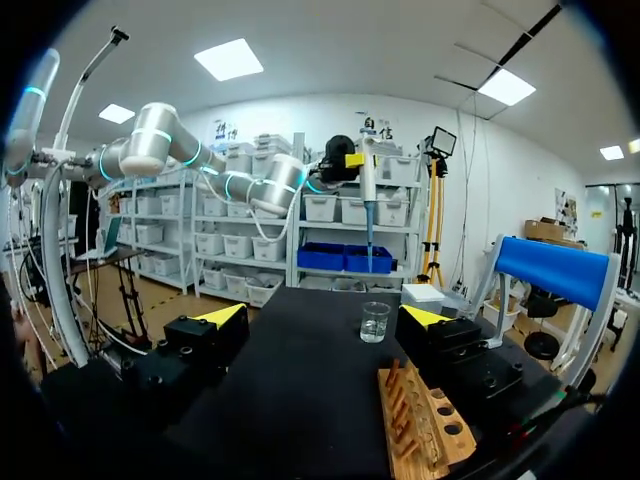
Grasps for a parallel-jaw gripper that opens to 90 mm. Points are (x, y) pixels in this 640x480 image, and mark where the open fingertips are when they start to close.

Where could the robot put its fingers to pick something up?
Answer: [[356, 323], [392, 323]]

